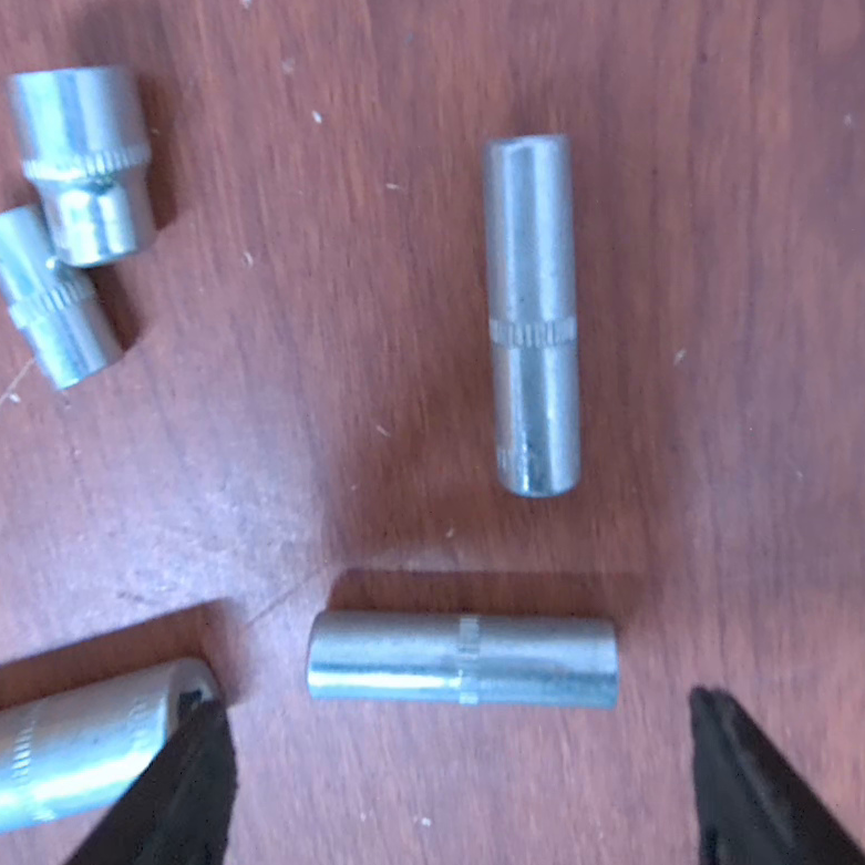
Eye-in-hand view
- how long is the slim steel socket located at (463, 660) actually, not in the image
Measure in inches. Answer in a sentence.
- Physically, the slim steel socket located at (463, 660) is about 1.8 inches in length.
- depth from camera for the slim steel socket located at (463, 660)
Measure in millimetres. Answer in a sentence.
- Seen from the camera, the slim steel socket located at (463, 660) lies at a depth of 109 millimetres.
